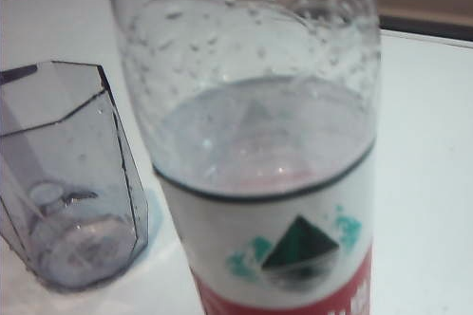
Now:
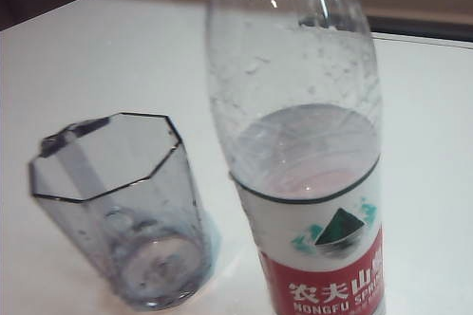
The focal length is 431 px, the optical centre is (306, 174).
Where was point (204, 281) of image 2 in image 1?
[137, 261]
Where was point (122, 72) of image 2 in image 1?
[91, 48]
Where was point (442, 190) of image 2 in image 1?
[416, 182]
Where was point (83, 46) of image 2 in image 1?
[56, 22]
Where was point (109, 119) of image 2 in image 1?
[37, 66]
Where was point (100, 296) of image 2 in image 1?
[15, 273]
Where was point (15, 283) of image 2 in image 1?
out of view
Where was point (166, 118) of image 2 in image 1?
[99, 67]
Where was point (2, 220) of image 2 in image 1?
out of view
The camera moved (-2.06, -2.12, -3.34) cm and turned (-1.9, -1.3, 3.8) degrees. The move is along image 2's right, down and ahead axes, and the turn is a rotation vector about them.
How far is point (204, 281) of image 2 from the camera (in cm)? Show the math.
In image 1: (137, 261)
Lens distortion: small
Without the rotation = (137, 261) rotated by (1.9, 1.3, -3.8) degrees = (155, 256)
Shift in x = 155 - 204 = -49 px
Pixels from centre = 155 - 306 = -151 px
Depth = (focal length × move right - pixels from centre × move ahead) / shift = (431 × (-2.06) - (-151) × (-3.34)) / (-49) = (-887.86 - 504.34) / (-49) = -1392.2 / (-49) = 28.4 cm
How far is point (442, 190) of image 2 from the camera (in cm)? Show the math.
In image 1: (416, 182)
Lens distortion: small
Without the rotation = (416, 182) rotated by (1.9, 1.3, -3.8) degrees = (426, 160)
Shift in y = 160 - 190 = -30 px
Pixels from centre = 160 - 174 = -14 px
Depth = (focal length × move down - pixels from centre × move ahead) / shift = (431 × (-2.12) - (-14) × (-3.34)) / (-30) = (-913.72 - 46.76) / (-30) = -960.48 / (-30) = 32.0 cm
